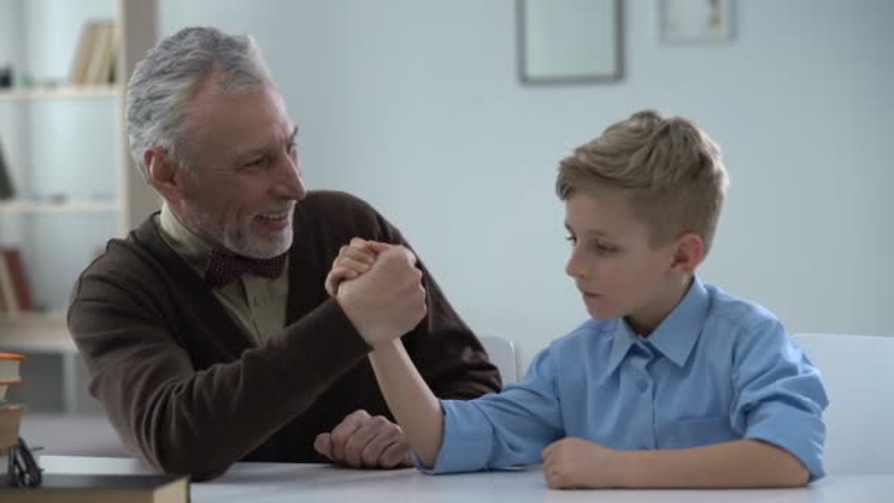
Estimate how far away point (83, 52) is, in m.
5.281
